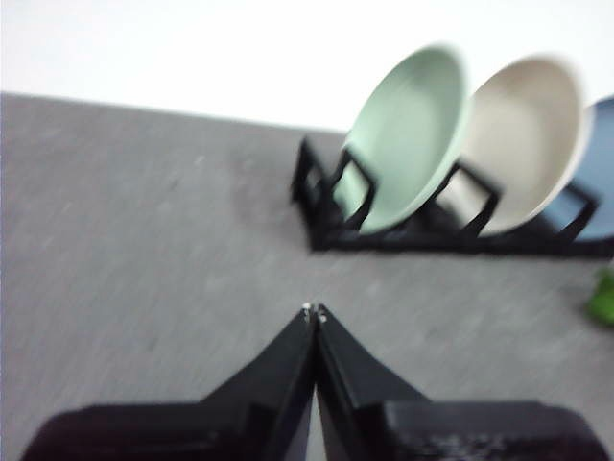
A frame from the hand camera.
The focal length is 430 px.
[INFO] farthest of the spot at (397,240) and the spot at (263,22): the spot at (263,22)
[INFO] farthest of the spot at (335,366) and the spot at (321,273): the spot at (321,273)
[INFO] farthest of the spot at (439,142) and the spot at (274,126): the spot at (274,126)
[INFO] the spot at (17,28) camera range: 62.1 cm
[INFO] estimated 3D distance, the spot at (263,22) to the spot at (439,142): 41.5 cm
